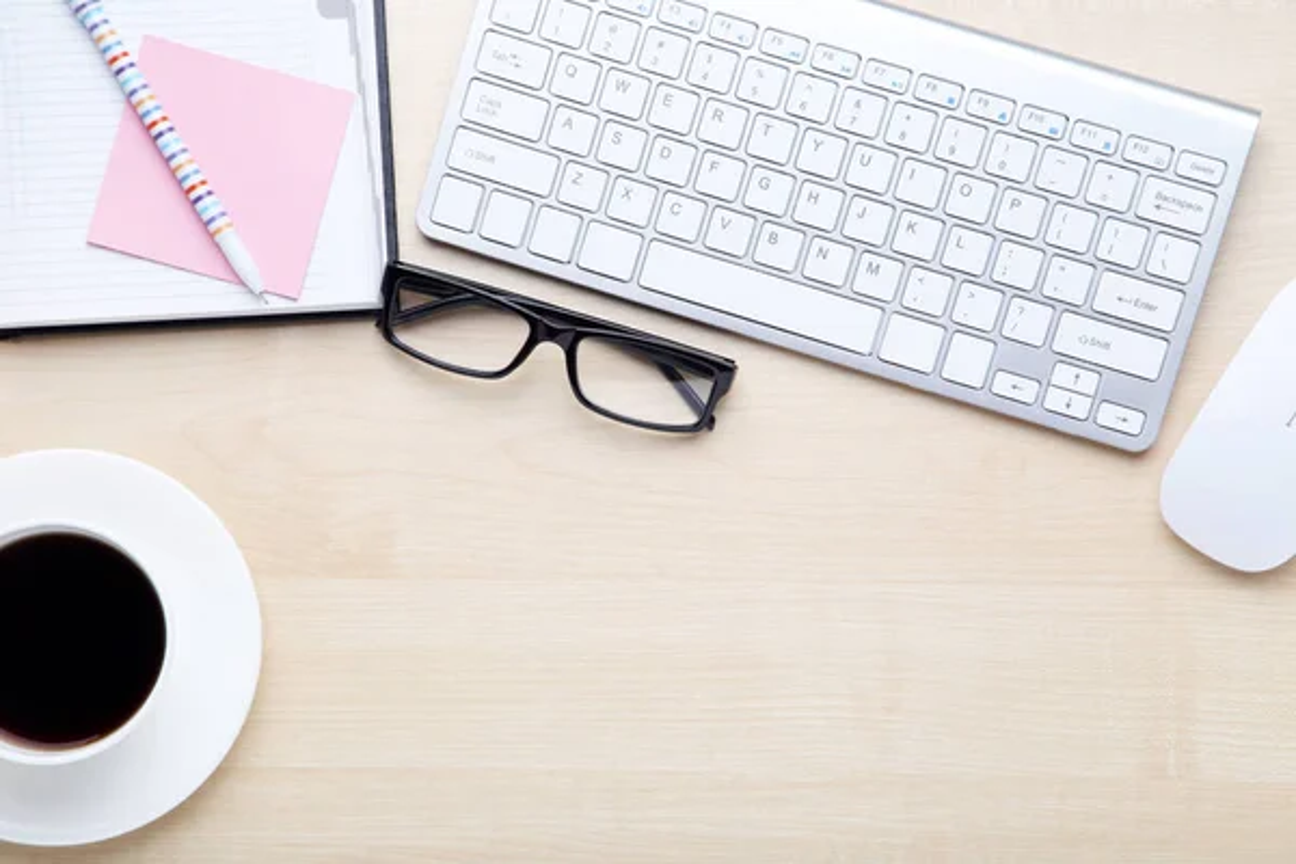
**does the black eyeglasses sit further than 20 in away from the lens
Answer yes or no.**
Yes.

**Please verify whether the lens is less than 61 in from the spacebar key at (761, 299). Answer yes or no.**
Yes.

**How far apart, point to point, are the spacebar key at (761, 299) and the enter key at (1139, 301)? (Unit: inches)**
Around 5.4 in.

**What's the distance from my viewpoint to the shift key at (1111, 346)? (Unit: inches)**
Around 29.5 in.

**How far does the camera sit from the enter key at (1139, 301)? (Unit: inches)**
Around 29.5 in.

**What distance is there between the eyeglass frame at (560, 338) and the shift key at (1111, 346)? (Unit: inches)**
Around 7.9 in.

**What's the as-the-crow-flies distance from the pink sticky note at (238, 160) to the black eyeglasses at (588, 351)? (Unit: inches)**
Around 5.8 in.

